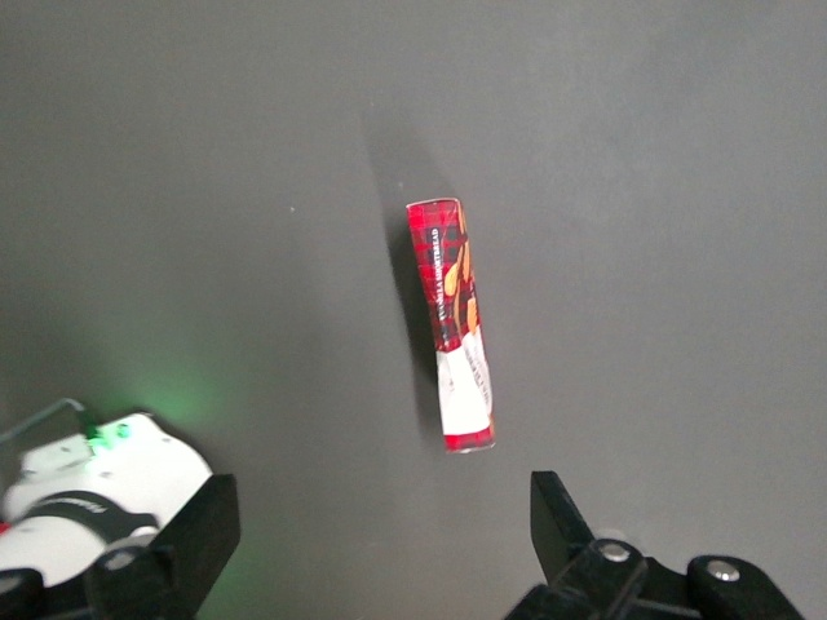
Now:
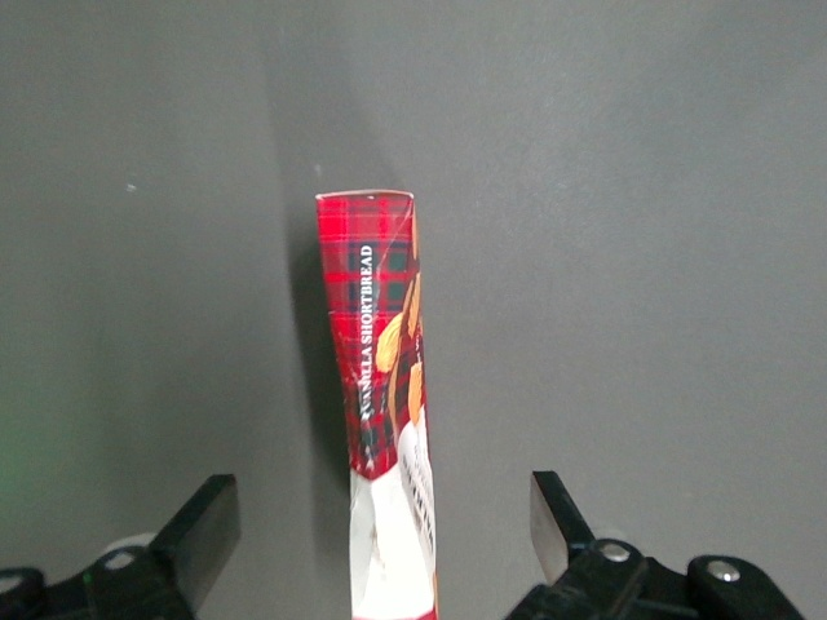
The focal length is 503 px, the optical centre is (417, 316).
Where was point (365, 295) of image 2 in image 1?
[436, 255]
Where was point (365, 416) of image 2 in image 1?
[441, 318]
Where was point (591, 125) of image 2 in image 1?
[572, 135]
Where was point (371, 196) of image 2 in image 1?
[435, 203]
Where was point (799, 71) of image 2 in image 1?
[714, 80]
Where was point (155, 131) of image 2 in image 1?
[304, 174]
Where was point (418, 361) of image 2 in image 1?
[472, 297]
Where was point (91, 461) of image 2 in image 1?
[282, 375]
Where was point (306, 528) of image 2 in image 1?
[412, 410]
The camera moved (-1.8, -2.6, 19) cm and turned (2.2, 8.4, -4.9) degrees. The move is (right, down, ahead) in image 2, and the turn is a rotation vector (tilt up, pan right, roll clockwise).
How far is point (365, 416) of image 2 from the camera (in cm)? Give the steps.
In image 1: (441, 318)
Lens distortion: small
With the camera's turn undone = (441, 318) rotated by (-2.2, -8.4, 4.9) degrees = (366, 336)
Shift in y = 336 - 416 = -80 px
Pixels from centre = 336 - 316 = 20 px
Depth = (focal length * move down - pixels from centre * move ahead) / shift = (503 * (-2.6) - 20 * 19) / (-80) = (-1307.8 - 380) / (-80) = -1687.8 / (-80) = 21.1 cm
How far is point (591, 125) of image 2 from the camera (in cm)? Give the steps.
In image 1: (572, 135)
Lens distortion: small
With the camera's turn undone = (572, 135) rotated by (-2.2, -8.4, 4.9) degrees = (506, 173)
Shift in x = 506 - 591 = -85 px
Pixels from centre = 506 - 417 = 89 px
Depth = (focal length * move right - pixels from centre * move ahead) / shift = (503 * (-1.8) - 89 * 19) / (-85) = (-905.4 - 1691) / (-85) = -2596.4 / (-85) = 30.5 cm
